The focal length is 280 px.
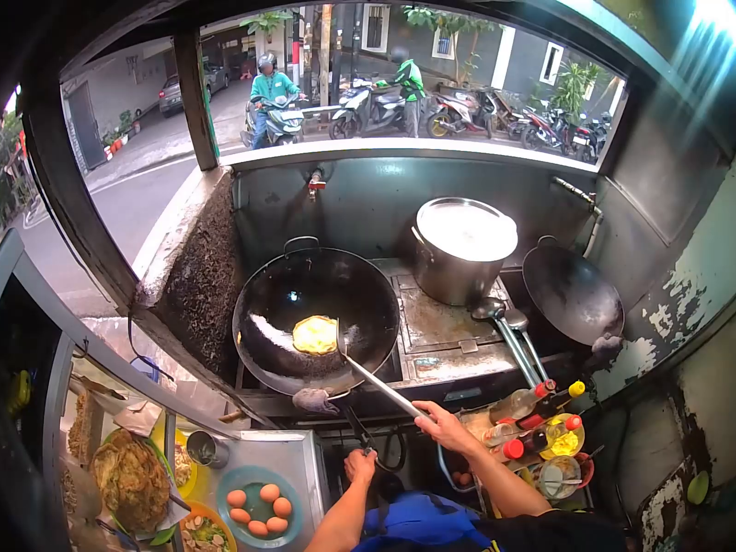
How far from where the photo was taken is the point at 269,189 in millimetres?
884

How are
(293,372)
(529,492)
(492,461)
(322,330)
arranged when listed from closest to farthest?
(529,492) < (492,461) < (293,372) < (322,330)

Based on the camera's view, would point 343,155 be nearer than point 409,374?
No

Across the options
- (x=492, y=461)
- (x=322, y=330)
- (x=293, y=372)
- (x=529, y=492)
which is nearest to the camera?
(x=529, y=492)

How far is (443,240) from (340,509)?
2.414 feet

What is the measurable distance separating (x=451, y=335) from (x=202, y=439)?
80.8 centimetres

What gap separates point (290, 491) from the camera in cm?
51.1

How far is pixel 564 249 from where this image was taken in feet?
3.151

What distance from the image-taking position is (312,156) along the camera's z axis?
88.6 centimetres

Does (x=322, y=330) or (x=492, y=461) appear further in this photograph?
(x=322, y=330)

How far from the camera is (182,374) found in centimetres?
166.3

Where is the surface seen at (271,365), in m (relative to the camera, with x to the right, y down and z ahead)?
(-0.274, 0.246, 0.730)

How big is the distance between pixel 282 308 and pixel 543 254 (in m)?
1.000

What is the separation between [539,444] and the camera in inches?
19.86

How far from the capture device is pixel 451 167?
930mm

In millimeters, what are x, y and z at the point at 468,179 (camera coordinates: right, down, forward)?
(358, -355, 940)

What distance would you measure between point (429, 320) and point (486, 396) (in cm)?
33.7

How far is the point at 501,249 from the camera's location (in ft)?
2.601

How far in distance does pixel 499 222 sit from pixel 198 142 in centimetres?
100.6

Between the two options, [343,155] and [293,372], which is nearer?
[293,372]

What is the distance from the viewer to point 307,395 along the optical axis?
58.6 cm

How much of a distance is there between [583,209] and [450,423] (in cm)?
118.6

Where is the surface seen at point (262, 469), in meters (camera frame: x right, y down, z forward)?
(-0.277, 0.476, 0.547)
